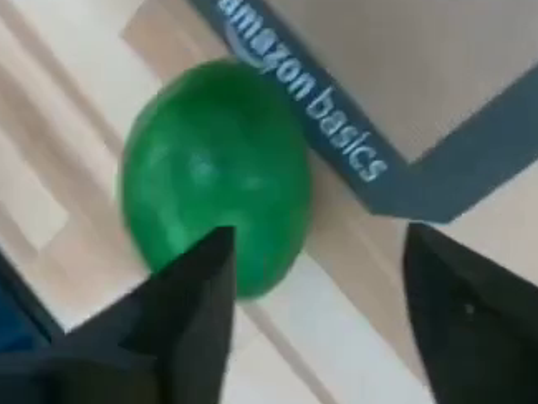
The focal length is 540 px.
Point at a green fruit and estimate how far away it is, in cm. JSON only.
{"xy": [214, 173], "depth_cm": 17.0}
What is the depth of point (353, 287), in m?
0.219
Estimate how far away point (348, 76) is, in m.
0.201
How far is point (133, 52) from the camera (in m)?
0.234
